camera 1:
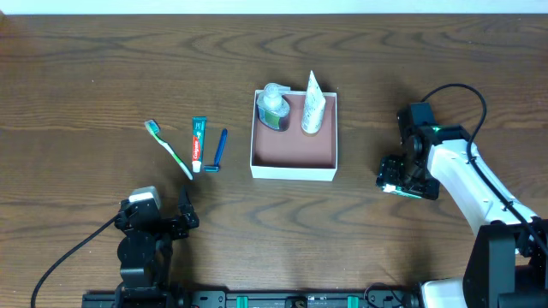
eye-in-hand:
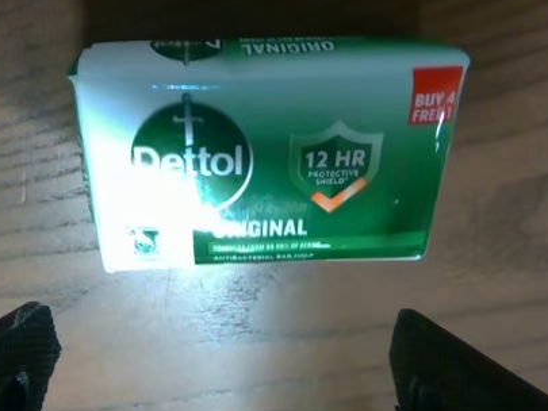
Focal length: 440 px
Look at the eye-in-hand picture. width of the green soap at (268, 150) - 2.2 inches
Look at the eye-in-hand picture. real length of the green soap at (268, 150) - 3.4 inches
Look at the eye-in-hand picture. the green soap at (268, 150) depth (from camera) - 3.9 inches
